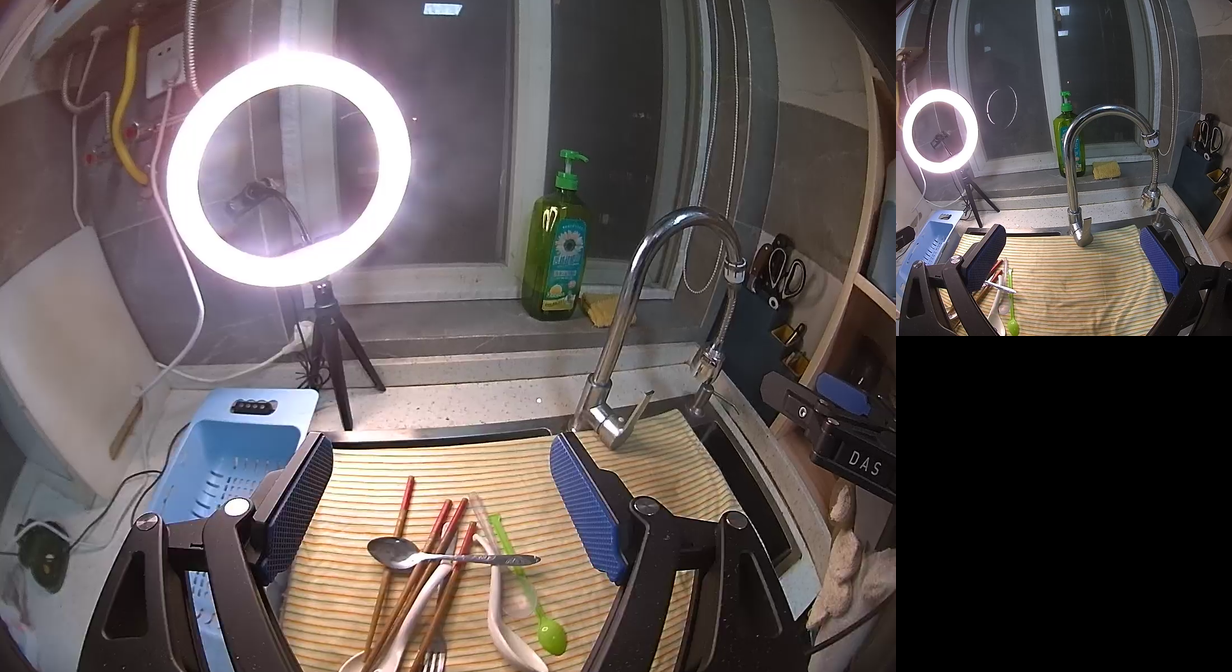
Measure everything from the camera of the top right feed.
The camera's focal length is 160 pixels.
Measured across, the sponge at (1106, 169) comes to 95 mm.
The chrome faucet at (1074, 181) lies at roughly 340 mm from the camera.
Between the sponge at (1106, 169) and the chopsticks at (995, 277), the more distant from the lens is the sponge.
